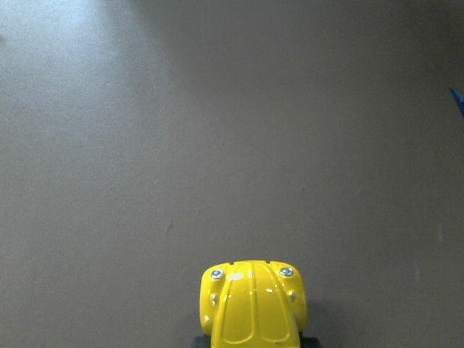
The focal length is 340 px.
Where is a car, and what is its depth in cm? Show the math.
Position in the image: (251, 299)
Opposite edges: (199, 304), (306, 304)
Span in pixels = 306 - 199 = 107 px
Physical span ~ 4.7 cm
Depth = focal length * physical span / span in pixels = 340 * 4.7 / 107 = 14.9 cm
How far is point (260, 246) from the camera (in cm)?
21.1
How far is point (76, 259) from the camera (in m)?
0.204
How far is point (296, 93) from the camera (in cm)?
27.2
